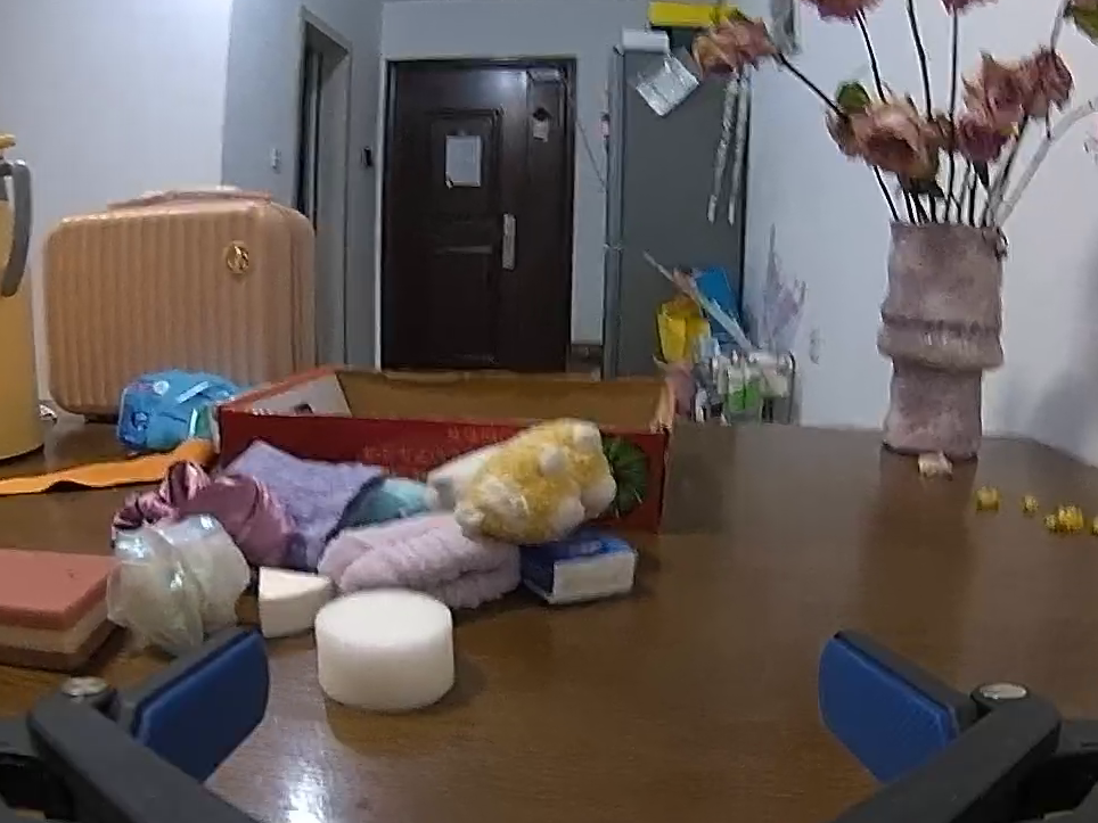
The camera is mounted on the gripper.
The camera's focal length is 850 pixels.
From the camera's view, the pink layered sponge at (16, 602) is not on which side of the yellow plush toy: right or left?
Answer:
right
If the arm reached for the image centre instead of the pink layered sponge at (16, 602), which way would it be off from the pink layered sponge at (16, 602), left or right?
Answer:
right
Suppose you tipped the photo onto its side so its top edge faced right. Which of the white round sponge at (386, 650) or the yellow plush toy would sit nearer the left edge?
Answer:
the white round sponge
